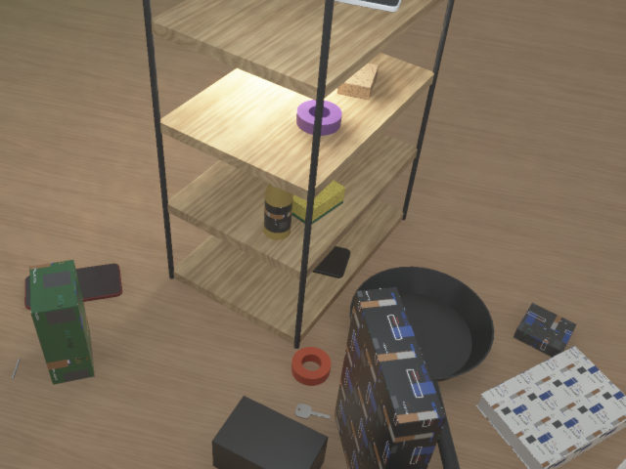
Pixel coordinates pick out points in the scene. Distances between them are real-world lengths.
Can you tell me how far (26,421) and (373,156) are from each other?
70.8 centimetres

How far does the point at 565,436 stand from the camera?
102.7 centimetres

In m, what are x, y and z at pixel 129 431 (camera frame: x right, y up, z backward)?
(-0.267, -0.287, -1.017)

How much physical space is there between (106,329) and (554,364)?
2.393 ft

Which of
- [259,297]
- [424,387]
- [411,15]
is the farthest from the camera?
[259,297]

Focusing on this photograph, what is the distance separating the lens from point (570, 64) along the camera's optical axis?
1922 millimetres

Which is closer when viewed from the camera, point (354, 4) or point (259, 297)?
point (354, 4)

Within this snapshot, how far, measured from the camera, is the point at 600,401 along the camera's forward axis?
1077 millimetres

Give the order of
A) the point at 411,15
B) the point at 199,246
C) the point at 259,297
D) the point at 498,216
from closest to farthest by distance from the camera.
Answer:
the point at 411,15 → the point at 259,297 → the point at 199,246 → the point at 498,216

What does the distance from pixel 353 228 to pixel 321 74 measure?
578 mm

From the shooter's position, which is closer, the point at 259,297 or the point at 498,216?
the point at 259,297

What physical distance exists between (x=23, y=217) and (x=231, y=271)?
0.424m

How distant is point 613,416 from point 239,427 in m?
0.566

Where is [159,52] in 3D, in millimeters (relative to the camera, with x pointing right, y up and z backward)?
(-396, 472, -1806)

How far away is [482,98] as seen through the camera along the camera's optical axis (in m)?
1.761

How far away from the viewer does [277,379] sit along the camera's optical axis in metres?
1.101

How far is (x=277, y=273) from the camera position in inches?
48.96

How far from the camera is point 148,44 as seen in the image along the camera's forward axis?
92.6 centimetres

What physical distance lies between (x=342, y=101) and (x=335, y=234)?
208 millimetres

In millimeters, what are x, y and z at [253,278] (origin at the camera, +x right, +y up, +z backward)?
(-104, -78, -1229)

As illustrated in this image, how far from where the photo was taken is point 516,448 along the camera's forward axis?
3.393 ft

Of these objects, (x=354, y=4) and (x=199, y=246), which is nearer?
(x=354, y=4)

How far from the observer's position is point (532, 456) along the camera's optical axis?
3.301ft
